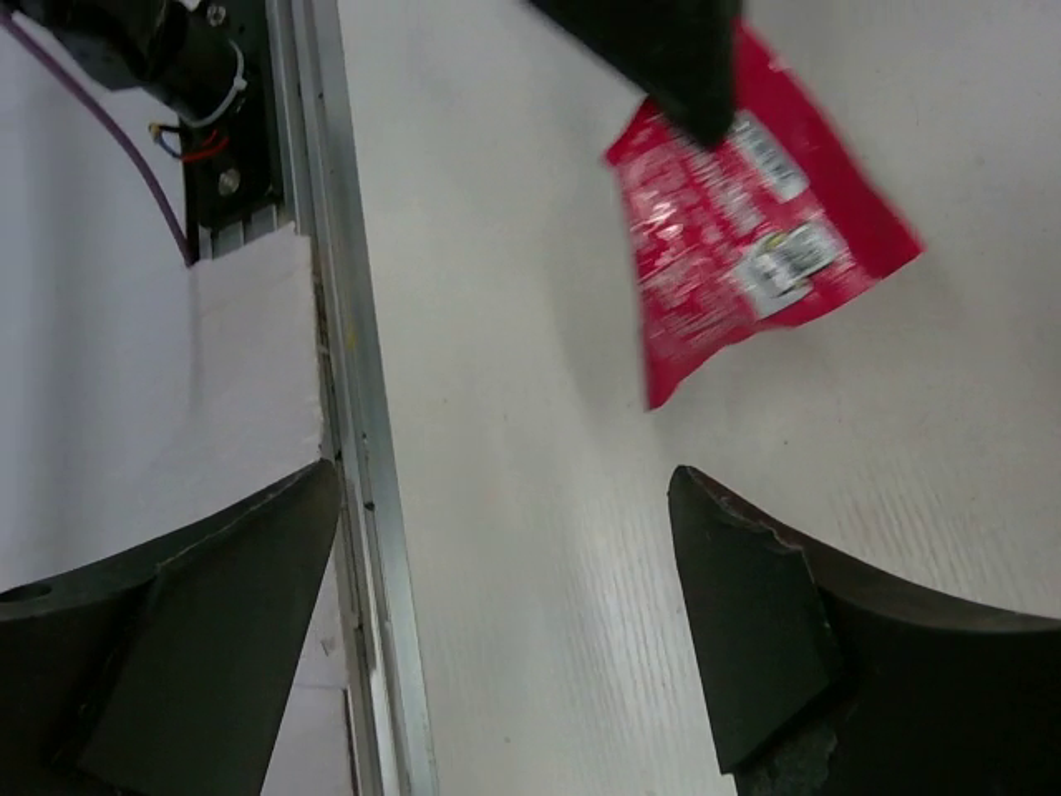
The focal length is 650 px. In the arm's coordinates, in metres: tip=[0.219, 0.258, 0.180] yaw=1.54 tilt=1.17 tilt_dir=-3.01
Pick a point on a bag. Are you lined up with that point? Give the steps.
Bag: pixel (760, 232)
Going straight down, the gripper lands at: (646, 527)
Gap right in the image ≈ 0.060 m
Gap up in the image ≈ 0.077 m
Image right, in the arm's axes = (cos(yaw), sin(yaw)) = (cos(1.54), sin(1.54)) = (0.031, 1.000)
Image up, in the arm's axes = (-sin(yaw), cos(yaw)) = (-1.000, 0.031)
Move = gap right · image right + gap up · image up = 0.060 · (0.031, 1.000) + 0.077 · (-1.000, 0.031) = (-0.075, 0.062) m
New position = tip + move = (0.219, 0.258) + (-0.075, 0.062) = (0.144, 0.320) m
Length of the move = √((-0.075)² + 0.062²) = 0.097 m
Lined up (within 0.02 m)? 0.097 ≥ 0.02, so no
